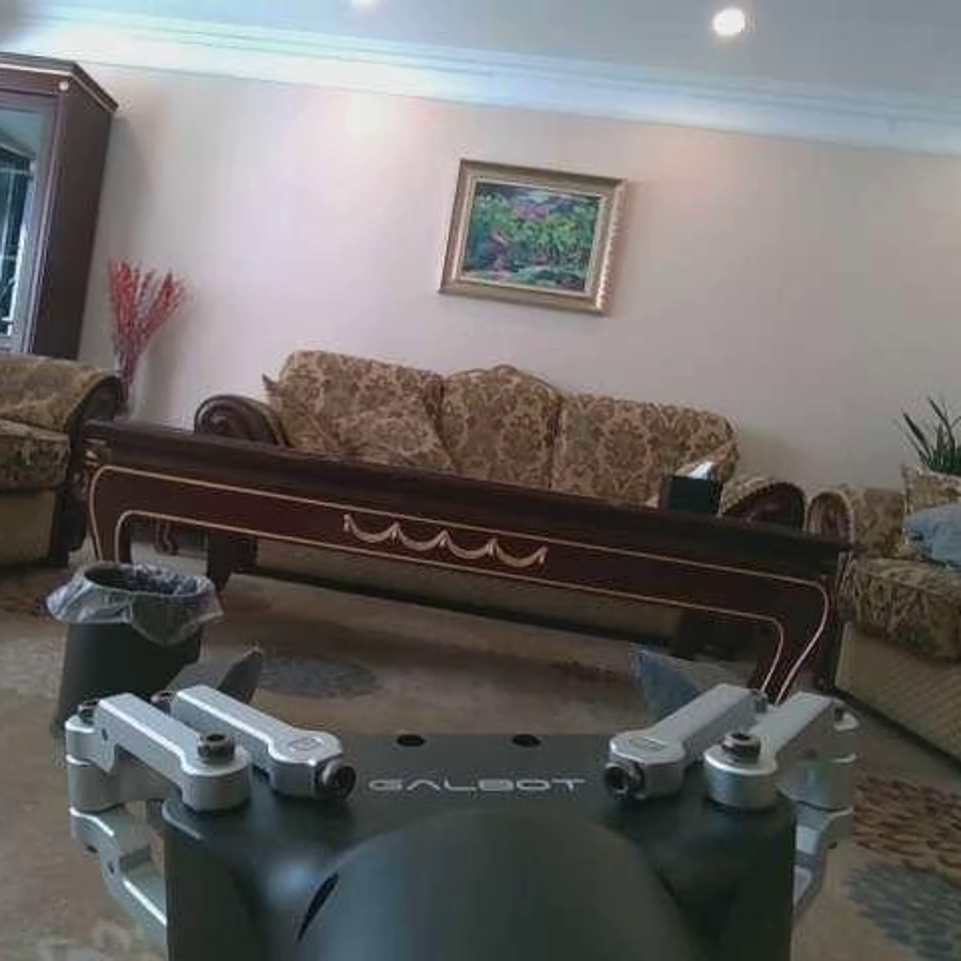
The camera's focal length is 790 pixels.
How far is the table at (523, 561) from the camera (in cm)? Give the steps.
True span ≈ 169.5 cm
Edges: (87, 473), (833, 624)
Apparent span = sqrt((833 - 87)^2 + (624 - 473)^2) = 761 px
Depth = focal length * true span / apparent span = 790 * 169.5 / 761 = 176.0 cm
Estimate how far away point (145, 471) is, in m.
1.820
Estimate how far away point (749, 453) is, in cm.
367.3
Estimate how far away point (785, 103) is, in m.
3.637
